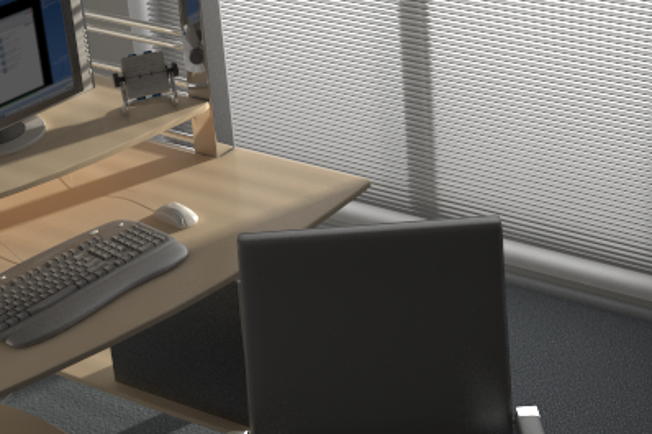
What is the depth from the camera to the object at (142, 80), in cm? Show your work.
Edge pixels: (112, 76), (180, 76)
Physical size across the line of sight ≈ 16.5 cm
Apparent size = 180 - 112 = 68 px
Focal length ≈ 1450 px
Distance from the camera = focal length * physical size / apparent size = 1450 * 16.5 / 68 = 351.8 cm
